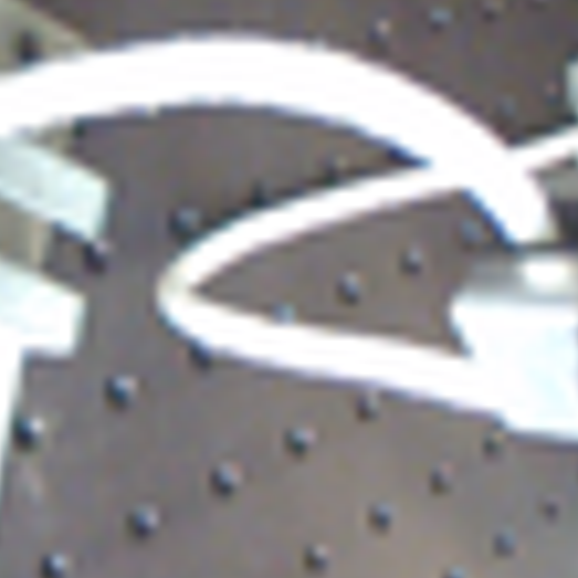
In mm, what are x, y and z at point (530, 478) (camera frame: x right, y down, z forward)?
(80, 47, 356)

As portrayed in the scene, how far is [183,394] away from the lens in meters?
0.271

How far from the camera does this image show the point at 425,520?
0.324 metres

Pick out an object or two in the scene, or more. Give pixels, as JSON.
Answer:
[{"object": "cable", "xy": [278, 225]}]

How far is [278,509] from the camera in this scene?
0.290 meters

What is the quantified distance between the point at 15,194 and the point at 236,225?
0.238ft

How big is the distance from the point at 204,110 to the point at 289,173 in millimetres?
29

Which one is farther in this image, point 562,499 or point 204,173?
point 562,499

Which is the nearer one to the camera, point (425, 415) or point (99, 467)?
point (99, 467)

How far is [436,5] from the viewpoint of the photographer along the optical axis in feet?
1.076

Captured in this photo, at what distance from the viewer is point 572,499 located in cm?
37.1

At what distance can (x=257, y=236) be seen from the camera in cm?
27.6

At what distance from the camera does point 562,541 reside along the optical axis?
1.205 ft

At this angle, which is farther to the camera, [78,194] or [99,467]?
[99,467]

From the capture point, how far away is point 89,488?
0.254m

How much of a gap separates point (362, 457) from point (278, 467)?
30 millimetres

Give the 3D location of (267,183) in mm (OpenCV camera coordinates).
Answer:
(-5, -21, 287)
